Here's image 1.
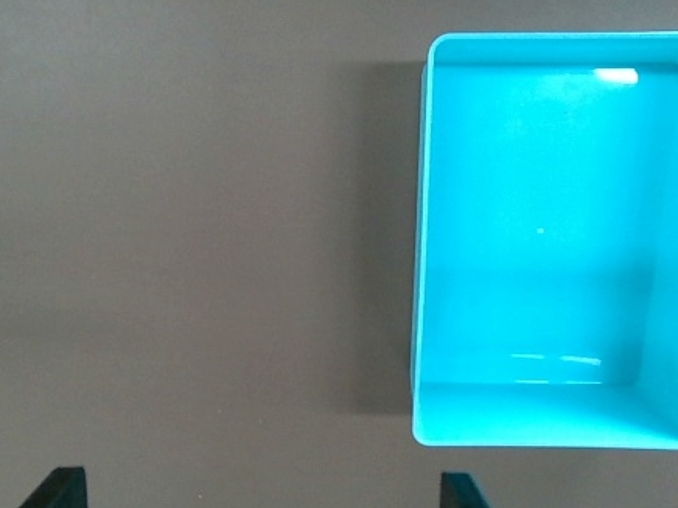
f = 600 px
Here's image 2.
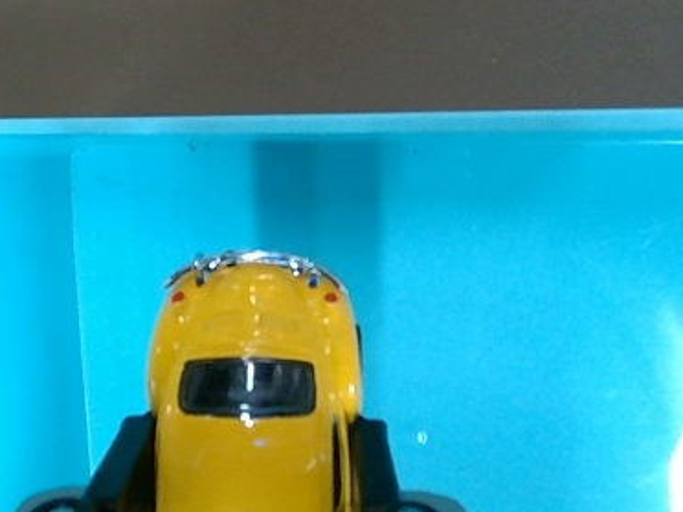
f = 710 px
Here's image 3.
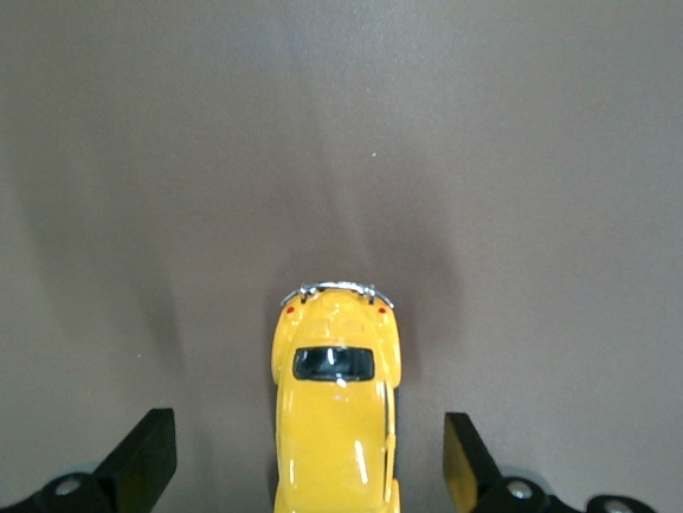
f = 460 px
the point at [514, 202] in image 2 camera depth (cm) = 25
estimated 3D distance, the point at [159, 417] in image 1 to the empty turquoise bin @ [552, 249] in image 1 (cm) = 42
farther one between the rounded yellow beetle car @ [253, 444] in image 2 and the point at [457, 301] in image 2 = point at [457, 301] in image 2
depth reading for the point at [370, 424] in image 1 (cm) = 60
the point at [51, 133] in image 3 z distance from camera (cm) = 17
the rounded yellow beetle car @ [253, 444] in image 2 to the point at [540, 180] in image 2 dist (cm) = 15
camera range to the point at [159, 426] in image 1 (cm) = 60
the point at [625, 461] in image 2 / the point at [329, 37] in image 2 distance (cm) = 18
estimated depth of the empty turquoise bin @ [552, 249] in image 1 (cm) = 56
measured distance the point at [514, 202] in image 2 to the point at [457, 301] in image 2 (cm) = 4
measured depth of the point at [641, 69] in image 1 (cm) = 52
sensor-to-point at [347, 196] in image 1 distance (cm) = 55
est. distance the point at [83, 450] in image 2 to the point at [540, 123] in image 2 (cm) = 25
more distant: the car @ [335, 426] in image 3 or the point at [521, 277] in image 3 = point at [521, 277] in image 3
